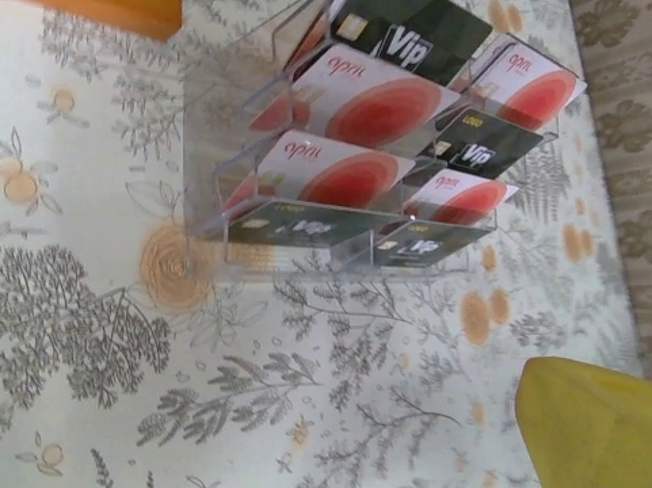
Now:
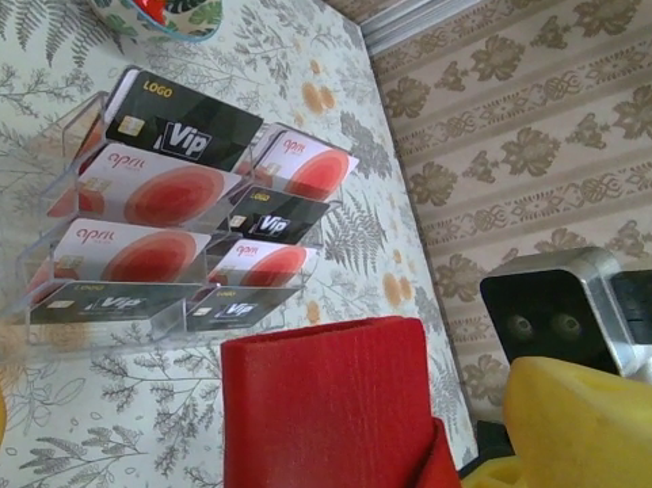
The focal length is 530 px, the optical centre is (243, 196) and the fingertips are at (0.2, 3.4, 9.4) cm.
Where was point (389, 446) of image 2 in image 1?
out of view
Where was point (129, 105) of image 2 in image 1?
[355, 1]
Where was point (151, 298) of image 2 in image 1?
[341, 226]
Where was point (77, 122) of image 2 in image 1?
[292, 22]
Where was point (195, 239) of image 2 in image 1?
[399, 164]
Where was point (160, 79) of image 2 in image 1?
out of view
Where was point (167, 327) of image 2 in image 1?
[347, 259]
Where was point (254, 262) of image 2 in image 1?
[450, 196]
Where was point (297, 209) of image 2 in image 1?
[507, 139]
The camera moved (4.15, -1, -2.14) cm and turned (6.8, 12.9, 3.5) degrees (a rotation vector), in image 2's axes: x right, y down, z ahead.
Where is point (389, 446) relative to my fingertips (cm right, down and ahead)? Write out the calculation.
Same point in image 1: out of view, so can't triangulate
Estimated depth ≈ 12.4 cm
Right of the camera = (x - centre x) · depth / focal length = (389 - 243) · 12.4 / 530 = 3.4 cm
Down from the camera = (y - centre y) · depth / focal length = (446 - 196) · 12.4 / 530 = 5.8 cm
From the fingertips = (right, down, depth) - fingertips = (3.4, 5.8, 12.4) - (0.2, 3.4, 9.4) = (3.2, 2.4, 3.0) cm
Between the fingers? no
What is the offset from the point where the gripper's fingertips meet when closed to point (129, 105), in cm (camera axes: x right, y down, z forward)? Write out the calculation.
Same point in image 1: (355, 1)
Lens distortion: small
With the camera's turn undone = (355, 1) rotated by (-6.8, -12.9, -3.5) degrees = (223, 70)
Disparity in x = 223 - 129 = 94 px
Pixels from centre = 223 - 243 = -20 px
Depth = (focal length · move right - pixels from centre · move ahead) / disparity = (530 · 4.15 - (-20) · (-2.14)) / 94 = (2199.5 - 42.8) / 94 = 2156.7 / 94 = 22.9 cm
Right of the camera = (x - centre x) · depth / focal length = (129 - 243) · 22.9 / 530 = -4.9 cm
Down from the camera = (y - centre y) · depth / focal length = (105 - 196) · 22.9 / 530 = -3.9 cm
From the fingertips = (right, down, depth) - fingertips = (-4.9, -3.9, 22.9) - (0.2, 3.4, 9.4) = (-5.1, -7.3, 13.5) cm
Between the fingers? no
